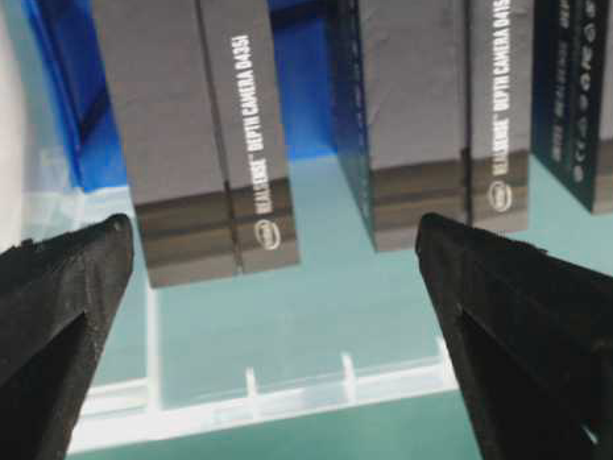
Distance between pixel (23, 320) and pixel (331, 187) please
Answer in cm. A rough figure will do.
24 cm

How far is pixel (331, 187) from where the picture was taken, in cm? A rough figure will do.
35 cm

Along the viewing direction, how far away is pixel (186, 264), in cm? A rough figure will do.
28 cm

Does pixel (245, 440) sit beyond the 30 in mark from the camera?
nope

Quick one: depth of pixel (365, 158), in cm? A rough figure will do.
28 cm

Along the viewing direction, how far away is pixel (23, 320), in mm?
118 mm

